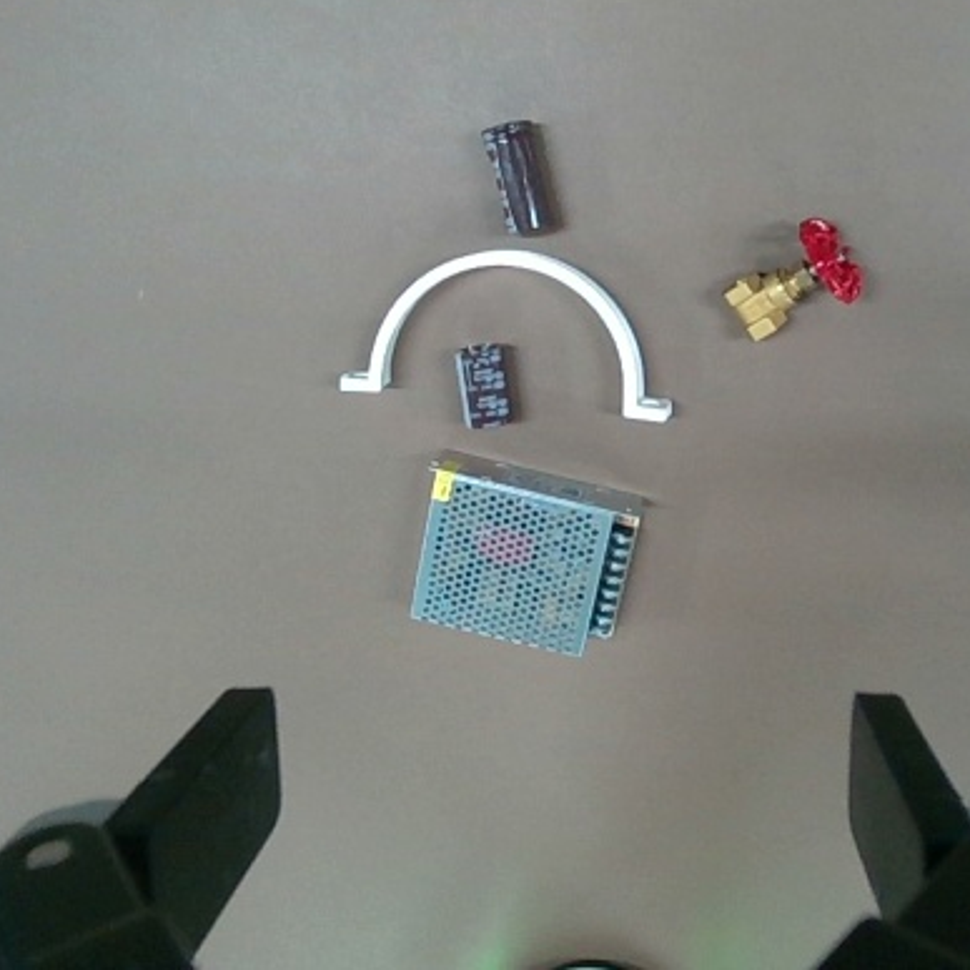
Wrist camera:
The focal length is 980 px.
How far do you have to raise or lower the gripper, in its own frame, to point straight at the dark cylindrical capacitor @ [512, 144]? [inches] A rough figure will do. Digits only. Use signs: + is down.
-6
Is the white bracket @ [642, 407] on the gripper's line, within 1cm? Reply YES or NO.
NO
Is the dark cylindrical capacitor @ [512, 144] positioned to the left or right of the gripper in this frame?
left
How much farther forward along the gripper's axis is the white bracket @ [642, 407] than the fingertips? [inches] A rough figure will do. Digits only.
16
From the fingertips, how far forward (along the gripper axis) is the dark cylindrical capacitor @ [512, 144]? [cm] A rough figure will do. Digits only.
40
